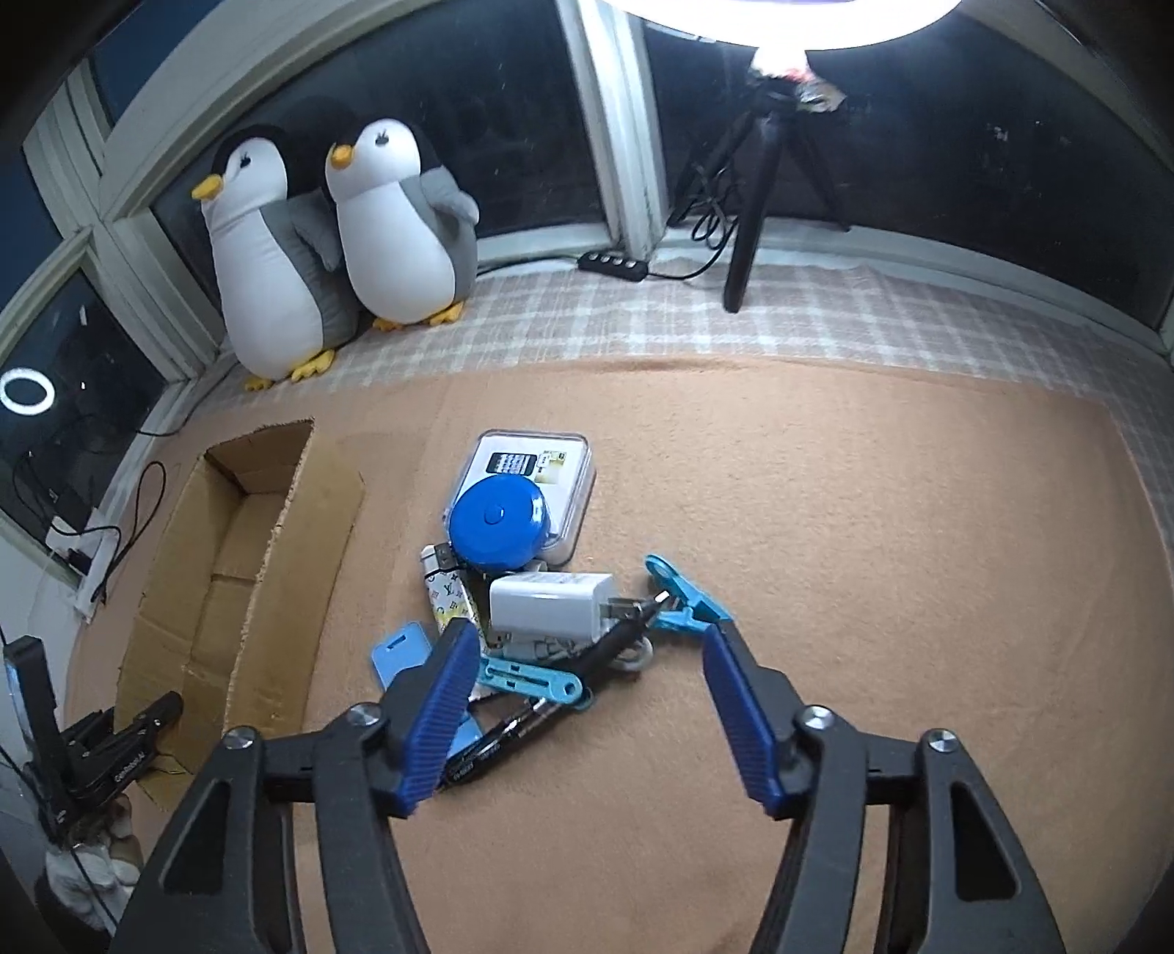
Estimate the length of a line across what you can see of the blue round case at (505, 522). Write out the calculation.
True size ≈ 5.1 cm
Edge pixels: (447, 533), (549, 514)
Size in pixels = √((549 - 447)² + (533 - 514)²) = 104 px
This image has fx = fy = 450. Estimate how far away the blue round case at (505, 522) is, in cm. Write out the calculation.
Depth = focal length × true size / size in pixels = 450 × 5.1 / 104 = 22.1 cm
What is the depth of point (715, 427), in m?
0.262
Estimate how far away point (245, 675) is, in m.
0.163
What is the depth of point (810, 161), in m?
0.290
